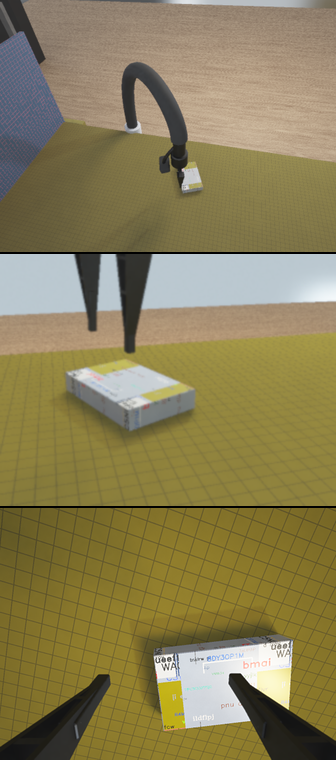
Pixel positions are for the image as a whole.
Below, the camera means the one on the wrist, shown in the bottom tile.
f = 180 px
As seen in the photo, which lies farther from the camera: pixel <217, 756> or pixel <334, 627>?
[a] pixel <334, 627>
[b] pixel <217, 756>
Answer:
[b]
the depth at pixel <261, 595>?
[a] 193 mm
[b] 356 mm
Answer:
[a]
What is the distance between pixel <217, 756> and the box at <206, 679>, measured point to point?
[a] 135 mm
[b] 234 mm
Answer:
[a]
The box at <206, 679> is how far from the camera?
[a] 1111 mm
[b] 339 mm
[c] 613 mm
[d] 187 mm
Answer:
[d]
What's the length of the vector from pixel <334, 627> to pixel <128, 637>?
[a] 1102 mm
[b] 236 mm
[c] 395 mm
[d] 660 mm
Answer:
[b]
